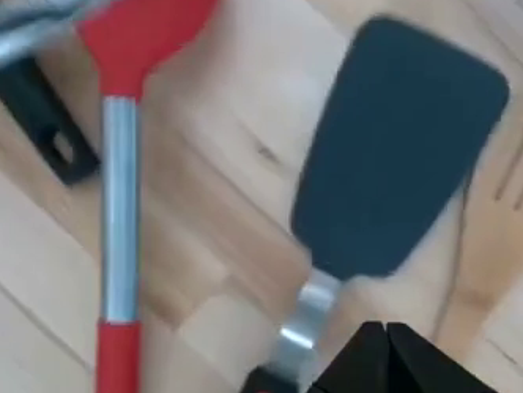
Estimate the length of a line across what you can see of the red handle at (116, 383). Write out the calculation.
Physical size ≈ 2.0 cm
Edges: (96, 383), (138, 385)
Size in pixels = sqrt((138 - 96)^2 + (385 - 383)^2) = 42 px
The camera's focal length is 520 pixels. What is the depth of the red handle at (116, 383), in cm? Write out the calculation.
Distance = focal length * physical size / size in pixels = 520 * 2.0 / 42 = 24.8 cm
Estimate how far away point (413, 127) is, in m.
0.245
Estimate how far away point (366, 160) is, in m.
0.251
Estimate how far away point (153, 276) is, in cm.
27.0
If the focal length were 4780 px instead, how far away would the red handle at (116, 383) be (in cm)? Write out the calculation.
Distance = focal length * physical size / size in pixels = 4780 * 2.0 / 42 = 227.6 cm
